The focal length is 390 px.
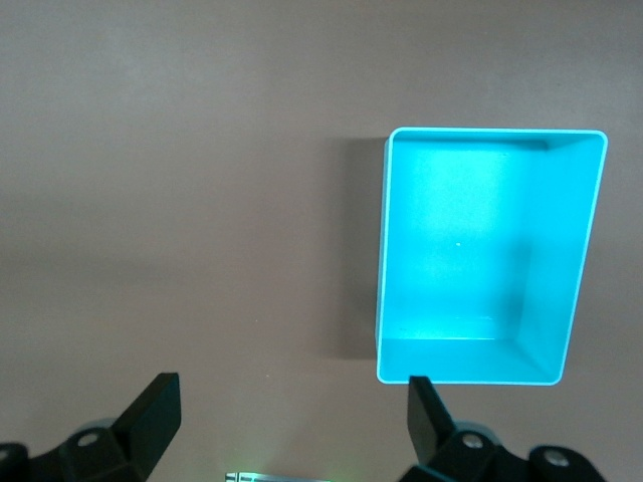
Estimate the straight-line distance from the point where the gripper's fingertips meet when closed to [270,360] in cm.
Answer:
46.7

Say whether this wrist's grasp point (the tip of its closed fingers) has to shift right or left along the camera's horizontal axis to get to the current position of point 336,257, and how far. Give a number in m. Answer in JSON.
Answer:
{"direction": "right", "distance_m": 0.028}

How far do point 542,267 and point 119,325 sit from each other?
0.626m

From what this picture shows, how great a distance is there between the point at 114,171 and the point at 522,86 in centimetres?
56.4

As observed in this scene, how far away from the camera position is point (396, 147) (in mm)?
526

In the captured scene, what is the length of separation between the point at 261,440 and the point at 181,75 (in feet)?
1.876

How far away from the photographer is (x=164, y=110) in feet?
1.697

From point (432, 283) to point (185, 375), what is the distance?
41.1cm

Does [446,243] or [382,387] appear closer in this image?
[446,243]

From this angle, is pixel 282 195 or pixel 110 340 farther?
pixel 110 340

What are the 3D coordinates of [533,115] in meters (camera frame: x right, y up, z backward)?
(0.281, 0.169, -0.515)

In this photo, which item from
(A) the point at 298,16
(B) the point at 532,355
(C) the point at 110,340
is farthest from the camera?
(C) the point at 110,340

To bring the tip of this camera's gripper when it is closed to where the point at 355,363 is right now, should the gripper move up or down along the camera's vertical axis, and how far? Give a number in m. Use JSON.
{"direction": "down", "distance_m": 0.129}

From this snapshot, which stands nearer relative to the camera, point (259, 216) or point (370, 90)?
point (370, 90)

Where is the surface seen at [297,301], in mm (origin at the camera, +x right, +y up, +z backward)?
(-39, -89, -583)

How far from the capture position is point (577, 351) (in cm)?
60.0

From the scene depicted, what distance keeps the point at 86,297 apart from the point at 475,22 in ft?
2.187

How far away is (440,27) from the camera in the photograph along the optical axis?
1.608 ft

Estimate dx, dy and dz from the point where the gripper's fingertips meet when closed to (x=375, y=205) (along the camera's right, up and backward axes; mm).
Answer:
(83, 112, -383)

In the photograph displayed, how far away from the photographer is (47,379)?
2.030 ft

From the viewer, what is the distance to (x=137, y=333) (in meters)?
0.598

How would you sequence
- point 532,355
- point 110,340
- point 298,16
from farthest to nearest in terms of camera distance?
point 110,340
point 532,355
point 298,16

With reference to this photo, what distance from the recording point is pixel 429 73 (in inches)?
19.82

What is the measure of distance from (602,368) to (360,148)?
514 mm

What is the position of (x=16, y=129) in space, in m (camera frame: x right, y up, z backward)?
(-0.418, 0.155, -0.524)

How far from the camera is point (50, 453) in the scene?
4.24 inches

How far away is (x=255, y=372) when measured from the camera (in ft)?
2.011
